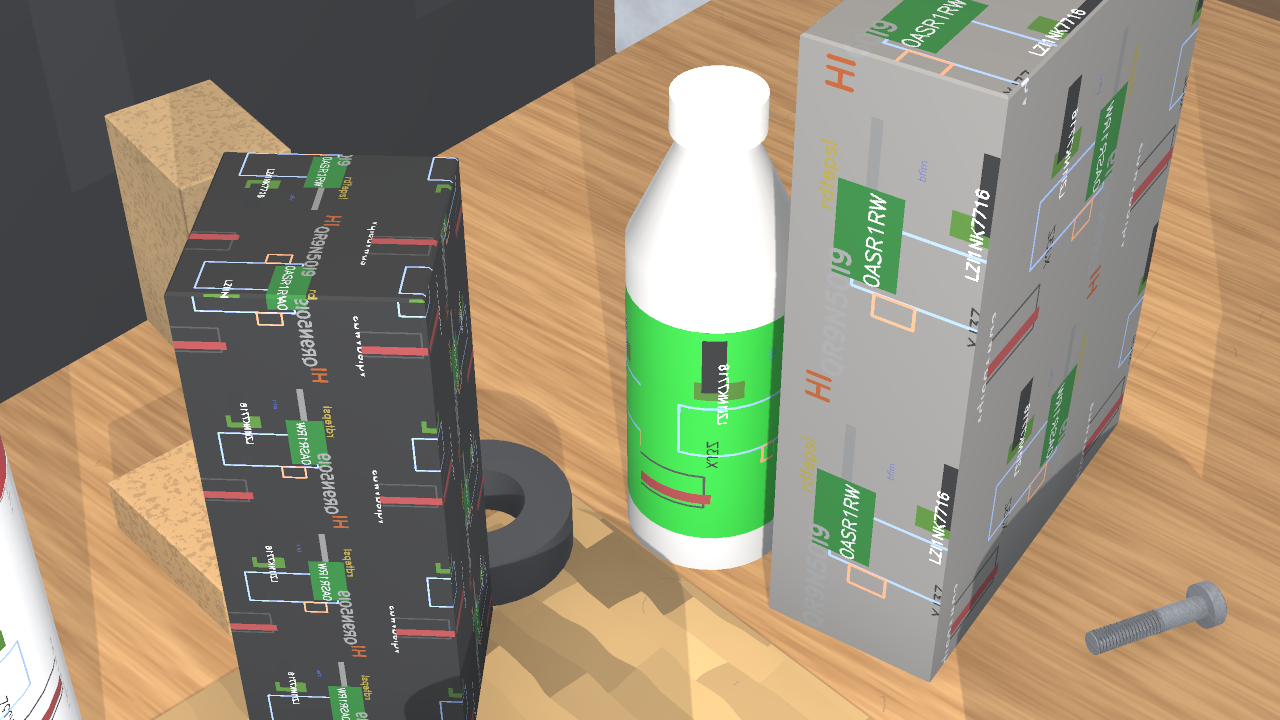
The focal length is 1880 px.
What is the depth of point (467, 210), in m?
0.814
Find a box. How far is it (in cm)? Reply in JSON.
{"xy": [339, 432], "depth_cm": 49.1}
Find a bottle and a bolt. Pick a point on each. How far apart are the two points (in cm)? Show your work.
Bottle: pixel (707, 328), depth ≈ 57.7 cm
Bolt: pixel (1163, 619), depth ≈ 60.8 cm
Difference across the image ≈ 17.6 cm
Depth difference = 60.8 − 57.7 = 3.1 cm
Straight-line distance = √(difference across the image² + depth difference²) = √(17.6² + 3.1²) = 17.9 cm
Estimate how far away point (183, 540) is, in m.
0.622
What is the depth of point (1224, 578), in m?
0.637
